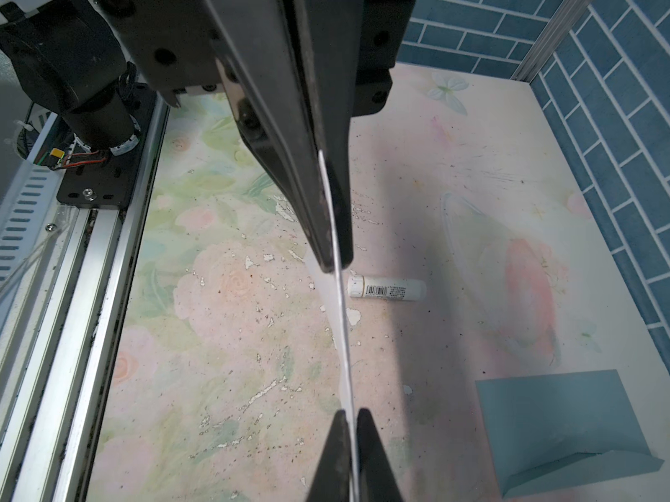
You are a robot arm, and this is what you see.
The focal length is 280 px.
Q: distance between the envelope located at [558, 426] and the spot at pixel [135, 247]?
Answer: Around 21.7 inches
What's the distance to the envelope located at [558, 426] from the camera position?
Answer: Around 12.8 inches
I'm trying to tell which is farther from the camera, the spot at pixel [231, 471] or the spot at pixel [46, 143].
Answer: The spot at pixel [46, 143]
Is the spot at pixel [527, 464] out past 30 inches from the camera? True or false?
Answer: False
How far away from the viewer does the spot at pixel [516, 408] sit?
Answer: Around 12.9 inches
Of the spot at pixel [135, 247] and the spot at pixel [510, 250], which one is farther from the camera?
Answer: The spot at pixel [510, 250]
Estimate how far the spot at pixel [527, 464] lies from the spot at pixel [231, 471] in the physical scene.
Answer: Around 12.6 inches
Please tell me the depth of the spot at pixel [100, 264] as seen from the camera.
Answer: Around 13.1 inches
